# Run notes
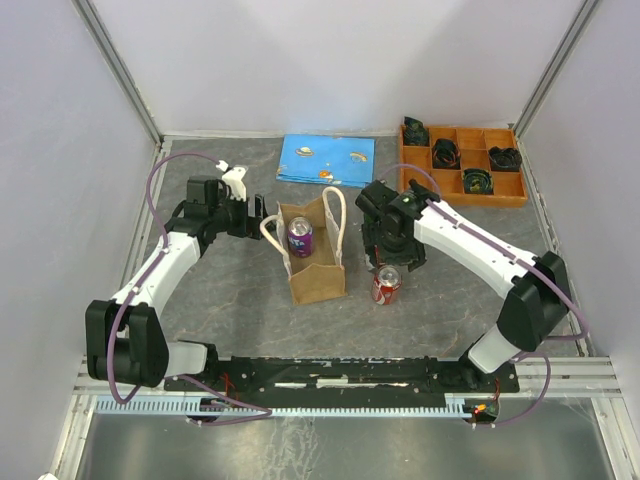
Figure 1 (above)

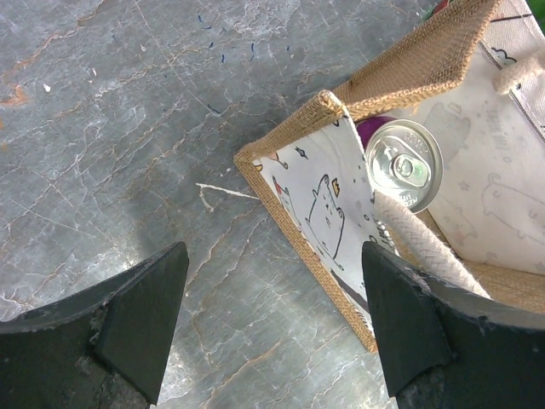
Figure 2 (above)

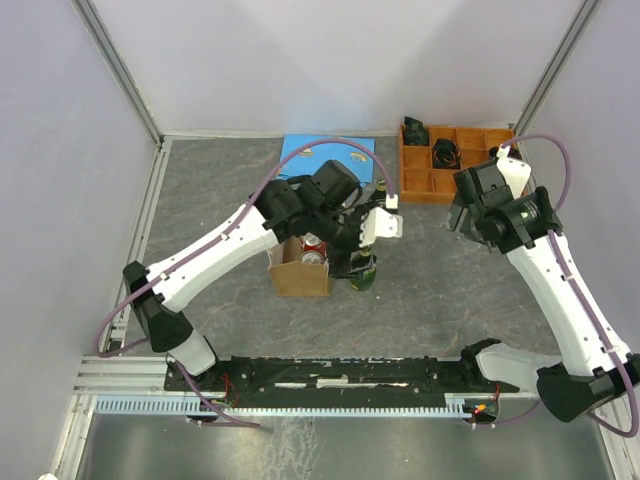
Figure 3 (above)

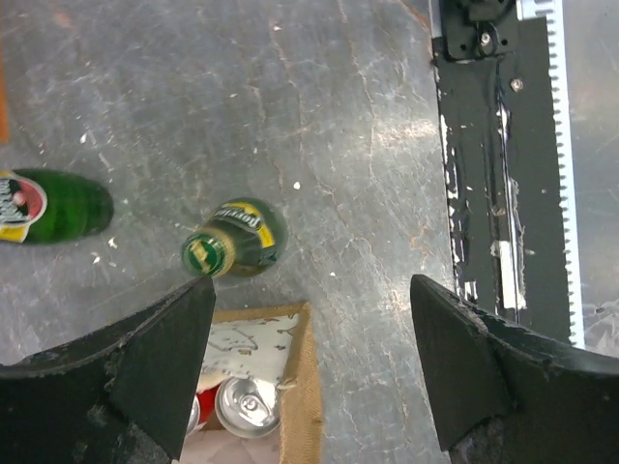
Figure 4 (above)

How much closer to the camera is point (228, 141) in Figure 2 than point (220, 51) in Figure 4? 10.6 cm.
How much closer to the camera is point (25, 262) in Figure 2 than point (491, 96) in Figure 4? 14.6 cm.
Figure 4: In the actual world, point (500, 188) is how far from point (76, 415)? About 39.6 cm.
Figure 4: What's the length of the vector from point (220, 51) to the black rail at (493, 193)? About 31.1 cm.
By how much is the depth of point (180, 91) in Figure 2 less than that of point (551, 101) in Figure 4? 11.1 cm.
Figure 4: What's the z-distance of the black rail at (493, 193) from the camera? About 38.1 cm.
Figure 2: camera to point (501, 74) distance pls About 18.4 cm.
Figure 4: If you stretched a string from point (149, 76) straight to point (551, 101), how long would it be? About 40.3 cm.
